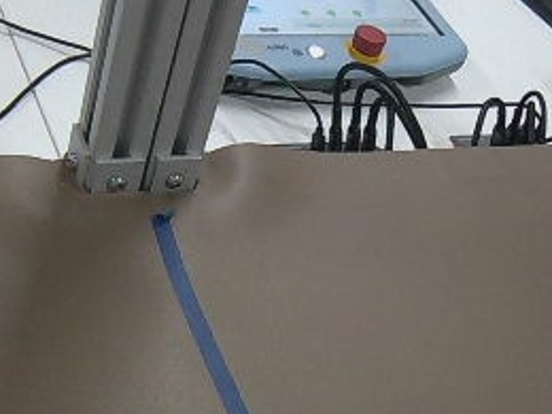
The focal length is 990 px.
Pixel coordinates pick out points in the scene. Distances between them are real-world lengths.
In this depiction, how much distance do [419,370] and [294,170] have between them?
157 millimetres

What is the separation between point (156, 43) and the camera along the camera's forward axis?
486 mm

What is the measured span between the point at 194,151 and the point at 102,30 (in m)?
0.087

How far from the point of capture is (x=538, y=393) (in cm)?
52.7

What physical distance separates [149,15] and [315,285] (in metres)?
0.167

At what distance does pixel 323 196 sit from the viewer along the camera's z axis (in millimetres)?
600

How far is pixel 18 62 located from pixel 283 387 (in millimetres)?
413

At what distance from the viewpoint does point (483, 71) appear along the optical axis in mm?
982

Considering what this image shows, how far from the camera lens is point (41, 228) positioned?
514mm

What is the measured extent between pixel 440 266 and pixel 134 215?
0.596 feet

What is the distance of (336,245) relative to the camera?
0.569 metres

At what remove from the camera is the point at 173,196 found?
558mm

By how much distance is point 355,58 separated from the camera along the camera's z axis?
0.863m

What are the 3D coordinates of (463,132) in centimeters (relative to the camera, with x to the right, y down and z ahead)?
(16.8, -6.7, 87.8)

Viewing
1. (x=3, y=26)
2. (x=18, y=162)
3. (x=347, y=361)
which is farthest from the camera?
(x=3, y=26)

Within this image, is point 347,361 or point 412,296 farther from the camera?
point 412,296

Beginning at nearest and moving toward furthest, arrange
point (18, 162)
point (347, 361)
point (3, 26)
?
point (347, 361), point (18, 162), point (3, 26)

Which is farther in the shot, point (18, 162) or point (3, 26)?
point (3, 26)

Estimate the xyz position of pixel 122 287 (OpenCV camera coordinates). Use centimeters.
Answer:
(-7.6, 4.1, 50.0)

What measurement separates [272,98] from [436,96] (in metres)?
0.178

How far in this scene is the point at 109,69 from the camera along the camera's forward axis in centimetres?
48.7

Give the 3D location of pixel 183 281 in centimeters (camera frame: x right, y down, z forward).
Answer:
(-4.7, 3.9, 51.5)
